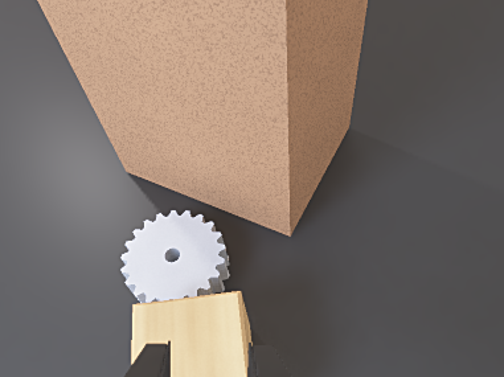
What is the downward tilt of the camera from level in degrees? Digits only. 54
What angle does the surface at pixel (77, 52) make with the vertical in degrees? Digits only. 0
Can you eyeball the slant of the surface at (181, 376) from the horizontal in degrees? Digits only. 0
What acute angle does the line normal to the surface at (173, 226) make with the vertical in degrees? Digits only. 0
